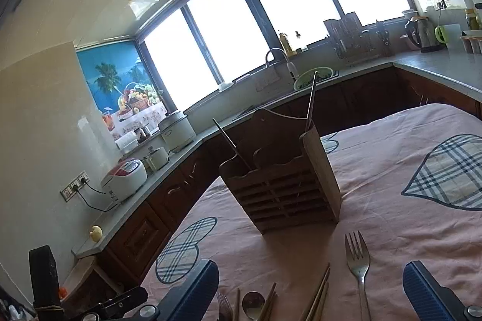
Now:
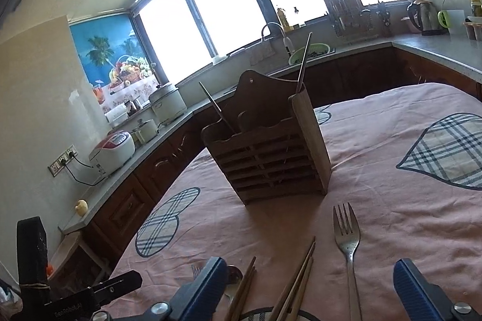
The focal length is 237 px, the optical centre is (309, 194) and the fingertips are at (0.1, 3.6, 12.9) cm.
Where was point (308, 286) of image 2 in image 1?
[325, 307]
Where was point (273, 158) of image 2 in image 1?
[287, 192]
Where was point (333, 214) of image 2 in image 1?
[345, 242]
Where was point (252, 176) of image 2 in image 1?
[268, 208]
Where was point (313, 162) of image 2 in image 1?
[324, 194]
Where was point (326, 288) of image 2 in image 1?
[340, 309]
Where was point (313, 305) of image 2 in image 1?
out of view
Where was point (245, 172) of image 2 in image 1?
[261, 205]
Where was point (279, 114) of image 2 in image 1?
[291, 151]
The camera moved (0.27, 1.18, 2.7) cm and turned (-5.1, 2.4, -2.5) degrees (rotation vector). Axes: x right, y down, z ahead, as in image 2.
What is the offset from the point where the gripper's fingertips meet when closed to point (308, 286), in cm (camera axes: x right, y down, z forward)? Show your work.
Same point in image 1: (325, 307)
Lens distortion: too large to triangulate
Depth ≈ 20.8 cm
Right of the camera ≈ -0.1 cm
Down from the camera ≈ 8.6 cm
From the fingertips = (right, down, depth) - fingertips = (-0.1, 8.6, 20.8) - (0.1, 3.6, 12.9) = (-0.2, 5.0, 7.9) cm
Would closing now pinch that exact spot? no
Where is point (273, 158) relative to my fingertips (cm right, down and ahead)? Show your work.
Same point in image 1: (287, 192)
Lens distortion: small
Without the rotation = (287, 192) rotated by (5.1, -2.4, 2.5) degrees = (277, 170)
Disparity in y = 170 - 158 = 12 px
Pixels from centre = 170 - 194 = -24 px
Depth = (focal length × move down - pixels from centre × move ahead) / disparity = (237 × 1.18 - (-24) × 2.7) / 12 = (279.66 - (-64.8)) / 12 = 344.46 / 12 = 28.7 cm
Right of the camera = (x - centre x) × depth / focal length = (273 - 309) × 28.7 / 237 = -4.4 cm
Down from the camera = (y - centre y) × depth / focal length = (158 - 194) × 28.7 / 237 = -4.4 cm
From the fingertips = (right, down, depth) - fingertips = (-4.4, -4.4, 28.7) - (0.1, 3.6, 12.9) = (-4.5, -8.0, 15.8) cm
Would closing now pinch that exact spot? no
